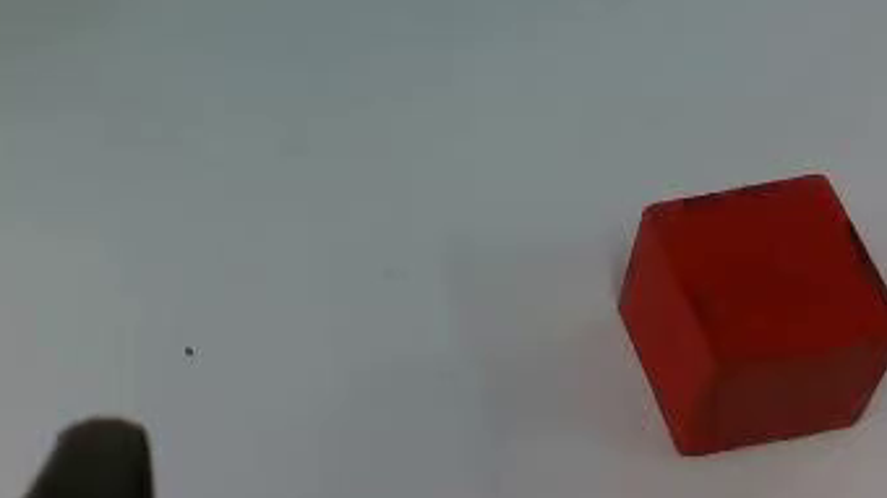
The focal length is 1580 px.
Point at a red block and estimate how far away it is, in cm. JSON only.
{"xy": [757, 314], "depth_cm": 37.3}
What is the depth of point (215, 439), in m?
0.412
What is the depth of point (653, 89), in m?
0.486
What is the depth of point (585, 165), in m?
0.467
